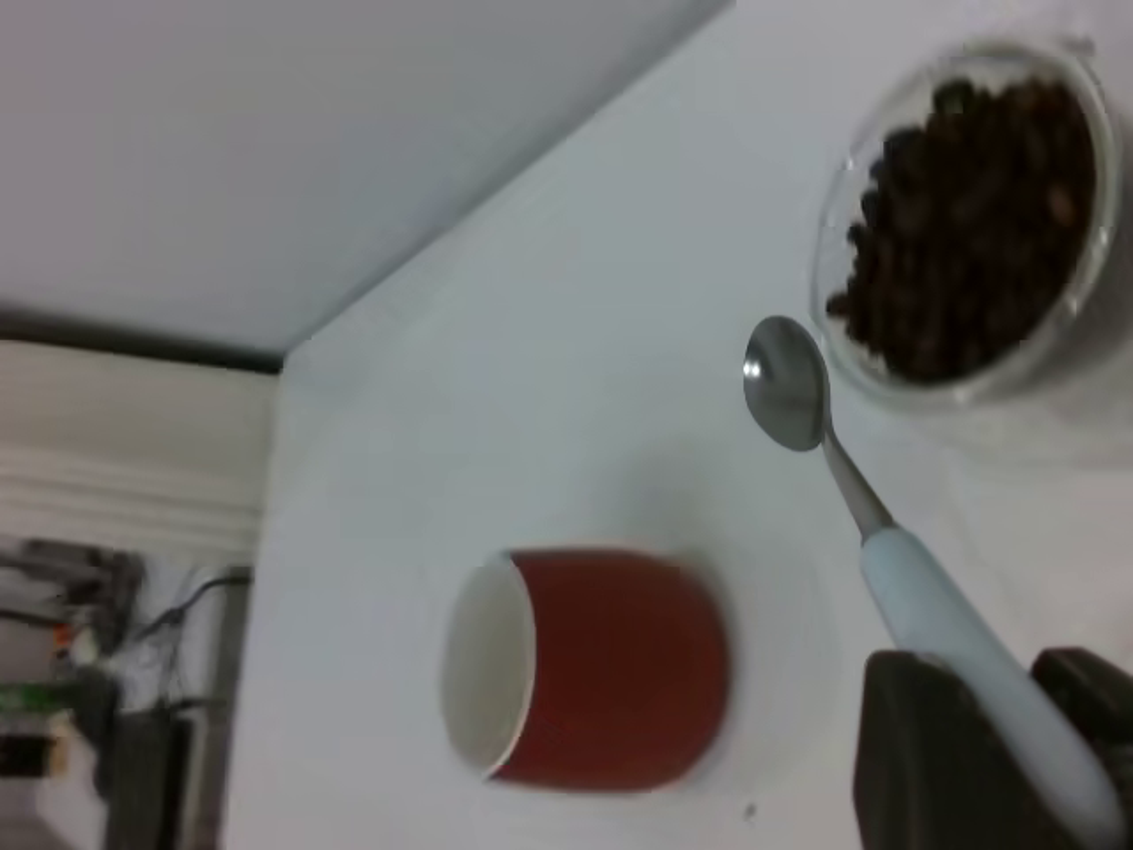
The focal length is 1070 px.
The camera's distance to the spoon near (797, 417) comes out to 0.205m.
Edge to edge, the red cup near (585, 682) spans 0.109m.
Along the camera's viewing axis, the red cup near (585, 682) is 0.369m out.
